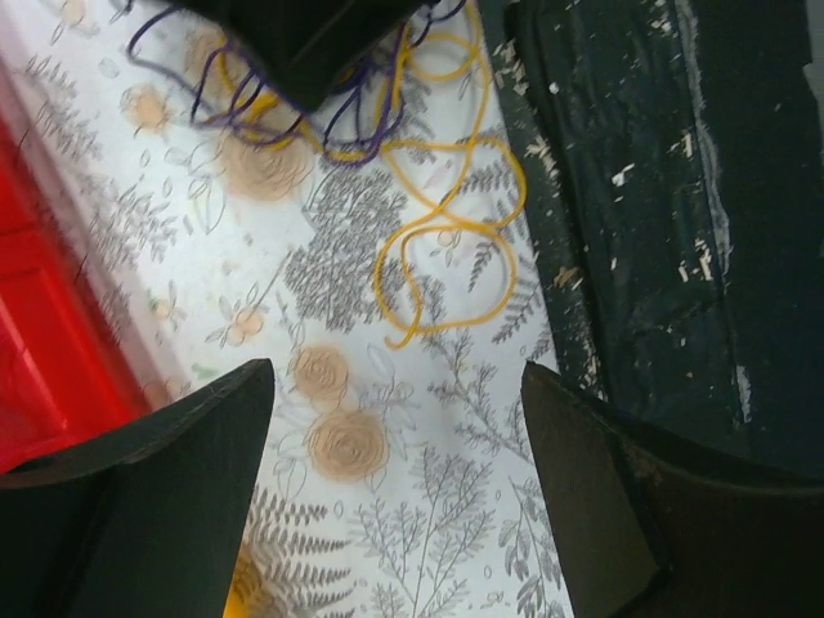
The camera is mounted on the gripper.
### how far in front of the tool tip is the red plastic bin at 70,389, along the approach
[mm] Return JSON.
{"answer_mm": 24}

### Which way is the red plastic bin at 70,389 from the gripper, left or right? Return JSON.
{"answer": "left"}

